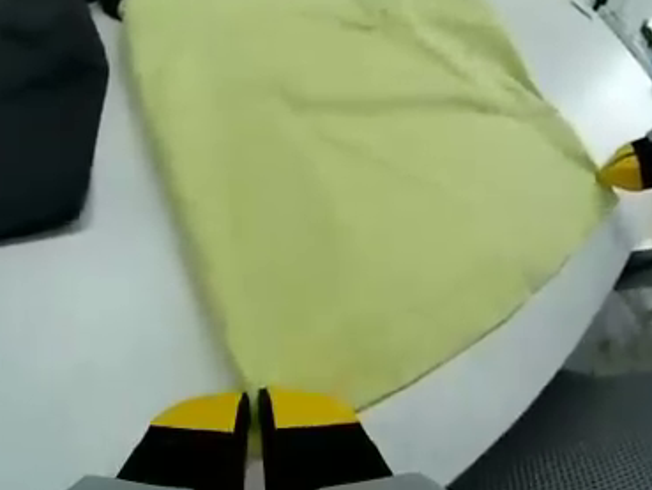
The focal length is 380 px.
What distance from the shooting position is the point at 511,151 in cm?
24.9

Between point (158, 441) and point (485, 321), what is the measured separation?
0.16m

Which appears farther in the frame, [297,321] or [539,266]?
[539,266]

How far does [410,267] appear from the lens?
0.569ft

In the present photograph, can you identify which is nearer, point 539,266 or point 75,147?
point 75,147

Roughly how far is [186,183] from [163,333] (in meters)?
0.06

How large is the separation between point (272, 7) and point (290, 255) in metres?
0.18

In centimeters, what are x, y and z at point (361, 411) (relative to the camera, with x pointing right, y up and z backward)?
(1.7, -6.8, -14.3)

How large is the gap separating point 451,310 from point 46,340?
0.18 m

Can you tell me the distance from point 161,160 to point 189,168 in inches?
0.58

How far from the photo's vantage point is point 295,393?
0.10 metres

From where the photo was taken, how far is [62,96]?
0.14 meters

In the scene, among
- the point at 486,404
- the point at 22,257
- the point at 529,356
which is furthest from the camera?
the point at 529,356

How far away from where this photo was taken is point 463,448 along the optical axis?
151 mm

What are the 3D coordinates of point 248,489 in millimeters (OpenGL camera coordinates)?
(-24, -92, -116)

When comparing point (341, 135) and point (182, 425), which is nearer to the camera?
point (182, 425)

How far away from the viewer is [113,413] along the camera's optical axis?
0.11m

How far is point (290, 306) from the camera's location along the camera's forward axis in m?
0.15

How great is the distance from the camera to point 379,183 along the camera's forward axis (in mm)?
187

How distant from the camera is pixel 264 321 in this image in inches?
5.55

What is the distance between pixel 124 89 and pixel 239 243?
4.19 inches

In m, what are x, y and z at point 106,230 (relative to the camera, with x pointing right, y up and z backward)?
(-0.088, 0.005, -0.133)

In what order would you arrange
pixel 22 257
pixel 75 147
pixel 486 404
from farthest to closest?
pixel 486 404
pixel 75 147
pixel 22 257
